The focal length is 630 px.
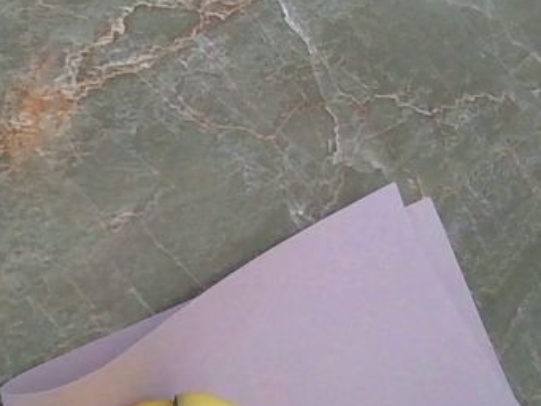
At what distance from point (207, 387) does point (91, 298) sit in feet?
0.078

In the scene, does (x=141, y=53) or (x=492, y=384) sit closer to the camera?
(x=141, y=53)

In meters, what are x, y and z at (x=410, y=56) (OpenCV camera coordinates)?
(0.032, -0.035, 0.153)

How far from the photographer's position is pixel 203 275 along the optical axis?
0.350 ft

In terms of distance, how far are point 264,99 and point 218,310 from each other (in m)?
0.044

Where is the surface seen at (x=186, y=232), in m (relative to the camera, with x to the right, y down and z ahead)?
(-0.015, 0.005, 0.107)

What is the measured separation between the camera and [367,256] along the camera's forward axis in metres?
0.128

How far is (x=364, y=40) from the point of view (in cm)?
14.6

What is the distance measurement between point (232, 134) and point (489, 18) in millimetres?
95

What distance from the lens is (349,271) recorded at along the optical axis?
4.87 inches

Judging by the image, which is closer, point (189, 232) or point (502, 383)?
point (189, 232)

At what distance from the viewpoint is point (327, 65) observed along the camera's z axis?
137 millimetres

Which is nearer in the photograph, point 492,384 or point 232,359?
point 232,359

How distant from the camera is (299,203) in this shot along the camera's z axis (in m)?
0.122

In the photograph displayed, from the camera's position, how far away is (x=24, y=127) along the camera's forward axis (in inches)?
3.74

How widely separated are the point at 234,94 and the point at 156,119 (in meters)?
0.018

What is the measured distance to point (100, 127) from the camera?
10.3 centimetres

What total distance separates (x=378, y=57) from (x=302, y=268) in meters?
0.057

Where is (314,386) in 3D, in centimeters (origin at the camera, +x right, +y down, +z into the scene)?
(0.8, 3.2, 11.3)

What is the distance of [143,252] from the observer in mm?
101
